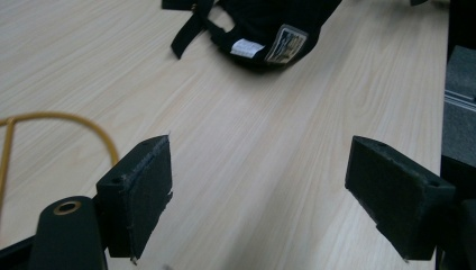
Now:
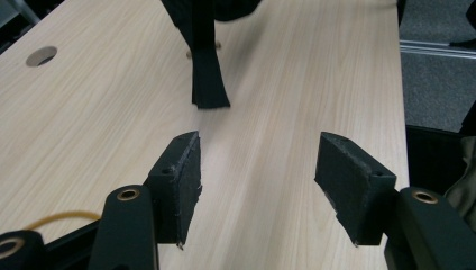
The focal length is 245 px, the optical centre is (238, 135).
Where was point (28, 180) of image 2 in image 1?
[31, 77]
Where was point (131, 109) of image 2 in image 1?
[156, 40]
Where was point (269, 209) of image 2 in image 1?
[281, 159]
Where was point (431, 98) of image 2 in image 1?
[445, 145]
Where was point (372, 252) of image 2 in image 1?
hidden
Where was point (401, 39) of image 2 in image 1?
hidden
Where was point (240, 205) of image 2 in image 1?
[250, 148]
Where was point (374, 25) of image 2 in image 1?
[423, 23]
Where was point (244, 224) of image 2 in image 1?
[250, 166]
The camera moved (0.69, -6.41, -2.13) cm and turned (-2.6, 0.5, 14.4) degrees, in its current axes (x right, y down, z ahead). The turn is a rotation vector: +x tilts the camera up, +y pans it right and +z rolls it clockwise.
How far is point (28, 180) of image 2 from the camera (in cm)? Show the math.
In image 1: (31, 77)
Lens distortion: small
With the camera's turn undone = (31, 77) rotated by (2.6, -0.5, -14.4) degrees = (16, 119)
Disparity in y = 119 - 180 = -61 px
Pixels from centre = 119 - 135 = -16 px
Depth = (focal length · move down - pixels from centre · move ahead) / disparity = (245 · (-6.41) - (-16) · (-2.13)) / (-61) = (-1570.45 - 34.08) / (-61) = -1604.53 / (-61) = 26.3 cm
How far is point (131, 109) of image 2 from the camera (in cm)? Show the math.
In image 1: (156, 40)
Lens distortion: small
With the camera's turn undone = (156, 40) rotated by (2.6, -0.5, -14.4) degrees = (129, 51)
Disparity in y = 51 - 109 = -58 px
Pixels from centre = 51 - 135 = -84 px
Depth = (focal length · move down - pixels from centre · move ahead) / disparity = (245 · (-6.41) - (-84) · (-2.13)) / (-58) = (-1570.45 - 178.92) / (-58) = -1749.37 / (-58) = 30.2 cm
